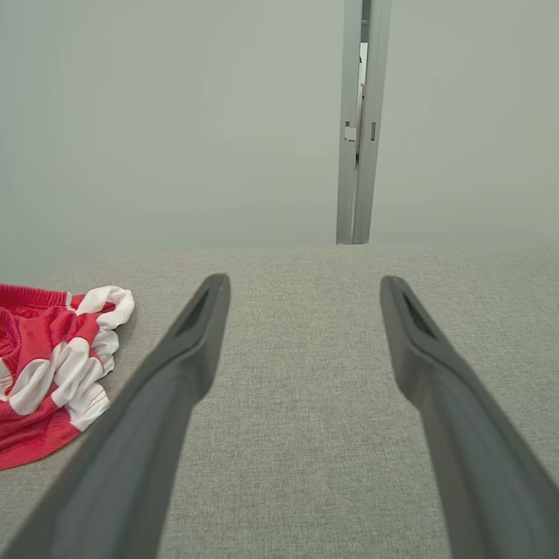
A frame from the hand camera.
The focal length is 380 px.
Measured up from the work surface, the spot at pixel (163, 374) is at 17.2 centimetres.
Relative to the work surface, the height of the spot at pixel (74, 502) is 17.3 centimetres.
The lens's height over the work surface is 22.5 centimetres.
